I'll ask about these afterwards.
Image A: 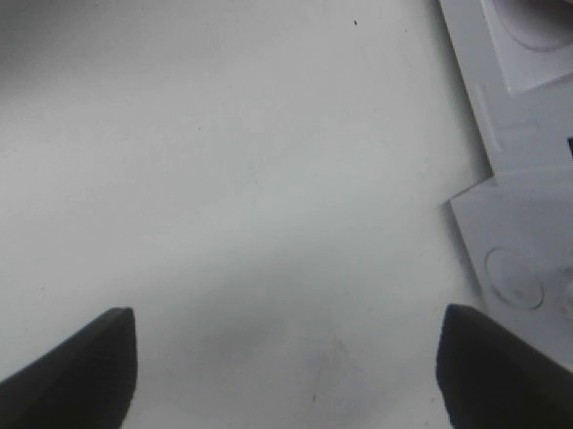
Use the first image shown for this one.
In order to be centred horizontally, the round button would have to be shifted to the left.
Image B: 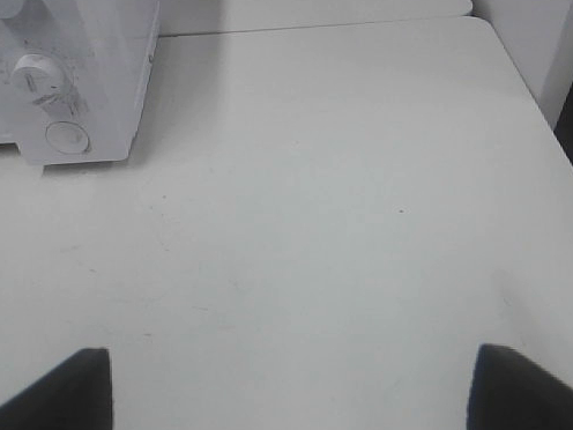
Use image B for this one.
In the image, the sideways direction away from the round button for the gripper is right.
